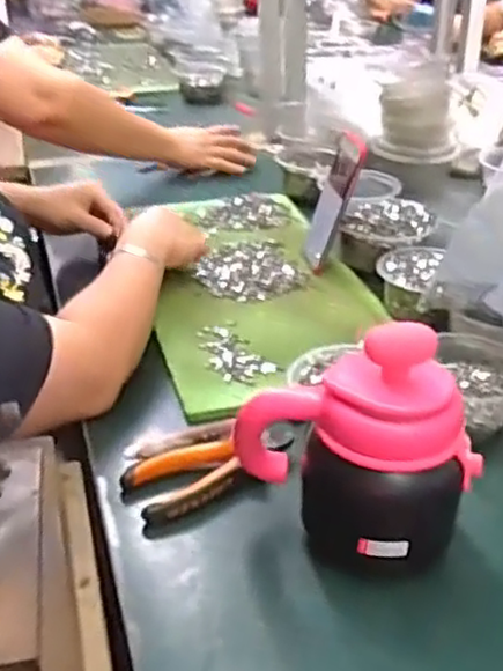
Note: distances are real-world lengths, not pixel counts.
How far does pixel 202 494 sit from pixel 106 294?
0.811 feet

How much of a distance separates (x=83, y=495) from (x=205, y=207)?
1.971 feet

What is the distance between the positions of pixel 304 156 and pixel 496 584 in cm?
86.8

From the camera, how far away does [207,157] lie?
128.4cm

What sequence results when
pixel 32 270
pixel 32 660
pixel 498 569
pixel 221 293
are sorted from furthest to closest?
pixel 221 293, pixel 32 270, pixel 498 569, pixel 32 660

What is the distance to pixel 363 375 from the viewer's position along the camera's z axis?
0.542m

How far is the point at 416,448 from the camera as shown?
0.531 meters

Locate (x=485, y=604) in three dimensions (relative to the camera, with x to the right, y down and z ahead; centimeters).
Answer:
(17.5, 20.1, 57.5)

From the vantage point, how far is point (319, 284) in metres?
0.962

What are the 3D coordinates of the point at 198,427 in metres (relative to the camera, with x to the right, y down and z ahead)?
(-0.048, 0.084, 0.721)

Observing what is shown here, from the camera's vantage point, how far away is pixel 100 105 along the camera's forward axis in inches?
44.48

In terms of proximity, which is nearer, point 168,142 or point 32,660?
point 32,660

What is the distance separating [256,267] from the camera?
3.197ft

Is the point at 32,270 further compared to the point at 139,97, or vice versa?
the point at 139,97

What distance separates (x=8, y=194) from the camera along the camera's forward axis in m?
0.903

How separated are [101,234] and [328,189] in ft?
0.932

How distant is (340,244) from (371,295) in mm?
92

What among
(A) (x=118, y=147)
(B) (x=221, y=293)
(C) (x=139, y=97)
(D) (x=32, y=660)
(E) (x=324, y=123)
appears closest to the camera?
(D) (x=32, y=660)

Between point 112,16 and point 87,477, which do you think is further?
point 112,16

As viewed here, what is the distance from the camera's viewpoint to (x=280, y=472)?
0.613 meters

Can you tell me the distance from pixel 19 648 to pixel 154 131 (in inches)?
35.44

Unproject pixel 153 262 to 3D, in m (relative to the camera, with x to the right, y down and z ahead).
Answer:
(-0.102, -0.075, 0.837)

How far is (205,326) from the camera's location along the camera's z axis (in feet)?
2.847
